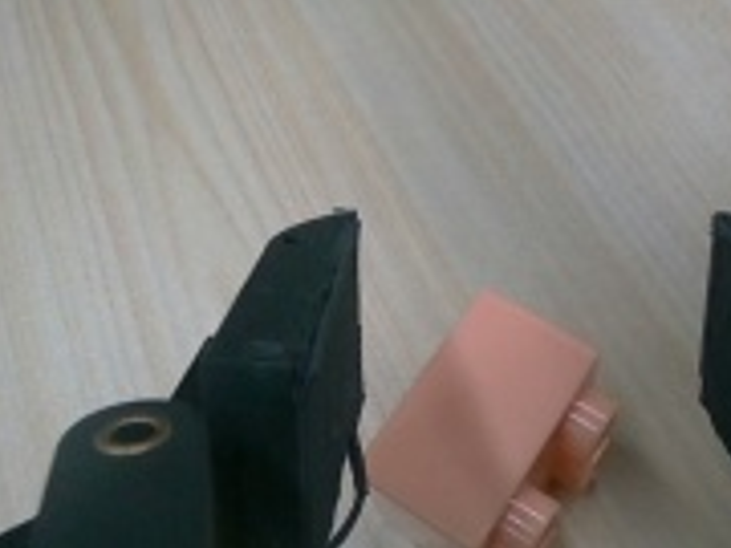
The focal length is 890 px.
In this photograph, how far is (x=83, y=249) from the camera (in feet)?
0.582

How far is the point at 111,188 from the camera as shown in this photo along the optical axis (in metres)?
0.183

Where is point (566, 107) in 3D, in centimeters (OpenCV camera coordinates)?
(4.1, -3.4, 17.4)

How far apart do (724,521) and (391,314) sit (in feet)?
0.214

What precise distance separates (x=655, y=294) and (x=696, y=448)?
2.8cm

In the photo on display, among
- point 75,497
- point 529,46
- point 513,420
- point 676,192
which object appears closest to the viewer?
point 75,497

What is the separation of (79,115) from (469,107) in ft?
0.273

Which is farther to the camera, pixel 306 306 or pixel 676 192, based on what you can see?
pixel 676 192

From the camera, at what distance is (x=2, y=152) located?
0.629ft

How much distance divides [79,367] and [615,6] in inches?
5.13

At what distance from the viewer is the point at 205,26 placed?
7.89 inches

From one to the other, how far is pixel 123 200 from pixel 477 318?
0.291ft

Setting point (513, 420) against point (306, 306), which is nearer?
point (306, 306)

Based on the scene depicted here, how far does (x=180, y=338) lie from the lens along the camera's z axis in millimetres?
165

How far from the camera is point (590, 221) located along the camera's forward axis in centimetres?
16.2

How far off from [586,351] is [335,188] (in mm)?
73

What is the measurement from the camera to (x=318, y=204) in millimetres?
173

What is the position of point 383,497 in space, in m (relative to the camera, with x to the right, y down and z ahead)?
(0.003, 0.029, 0.117)

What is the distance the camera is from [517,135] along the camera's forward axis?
0.173m

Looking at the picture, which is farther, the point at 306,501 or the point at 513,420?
the point at 513,420

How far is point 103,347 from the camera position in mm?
167

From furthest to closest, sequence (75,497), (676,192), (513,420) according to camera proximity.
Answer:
1. (676,192)
2. (513,420)
3. (75,497)

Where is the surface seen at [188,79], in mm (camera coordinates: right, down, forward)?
(-38, -42, 194)
